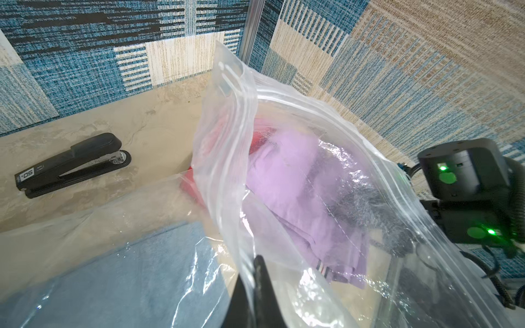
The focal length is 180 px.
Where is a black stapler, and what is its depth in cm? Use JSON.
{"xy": [71, 165], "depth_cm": 30.7}
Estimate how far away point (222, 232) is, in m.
0.10
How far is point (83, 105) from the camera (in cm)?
41.9
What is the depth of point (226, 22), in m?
0.57
